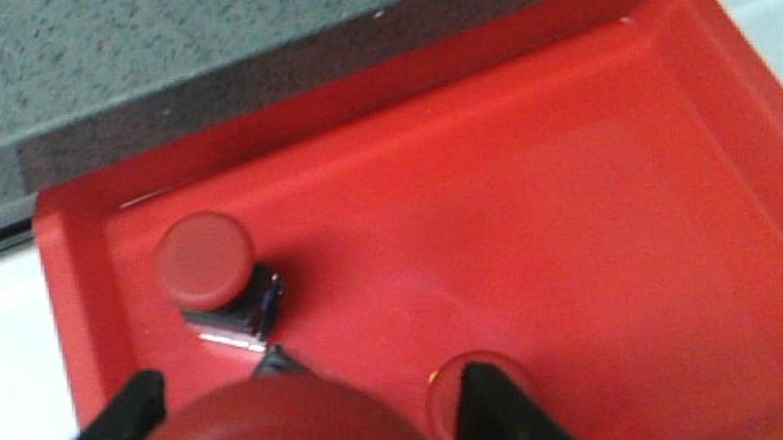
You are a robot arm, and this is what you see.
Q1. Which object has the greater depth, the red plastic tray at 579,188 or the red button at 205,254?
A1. The red plastic tray

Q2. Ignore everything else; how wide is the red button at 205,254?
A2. 35 mm

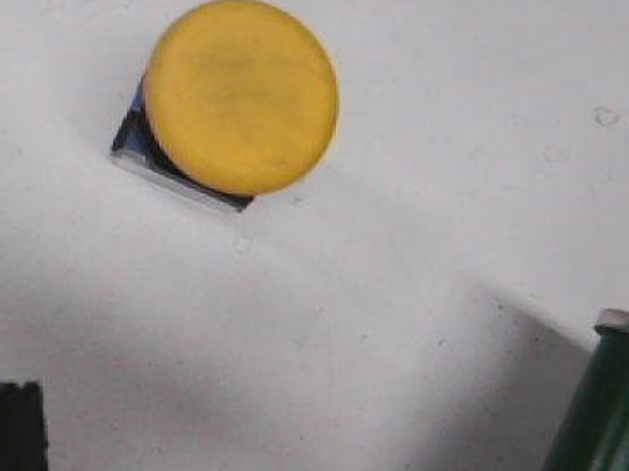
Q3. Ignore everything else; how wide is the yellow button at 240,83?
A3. 38 mm

